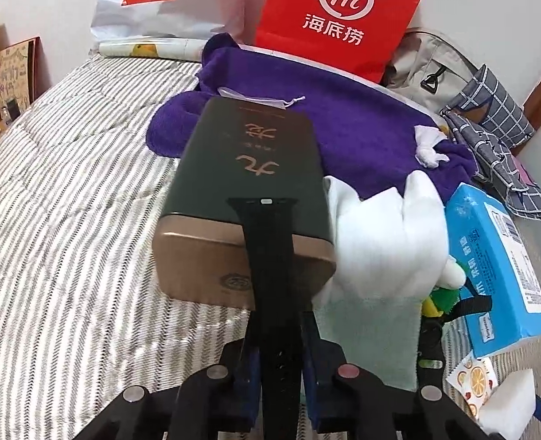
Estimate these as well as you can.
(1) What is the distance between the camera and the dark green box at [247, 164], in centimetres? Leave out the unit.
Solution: 13.2
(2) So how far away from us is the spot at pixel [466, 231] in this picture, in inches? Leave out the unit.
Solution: 8.0
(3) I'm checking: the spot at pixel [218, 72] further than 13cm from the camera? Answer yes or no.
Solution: Yes
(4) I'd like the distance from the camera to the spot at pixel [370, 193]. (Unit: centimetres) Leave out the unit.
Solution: 23.2
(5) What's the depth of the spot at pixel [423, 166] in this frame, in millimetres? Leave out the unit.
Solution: 309
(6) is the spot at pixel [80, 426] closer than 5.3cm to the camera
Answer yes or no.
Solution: No
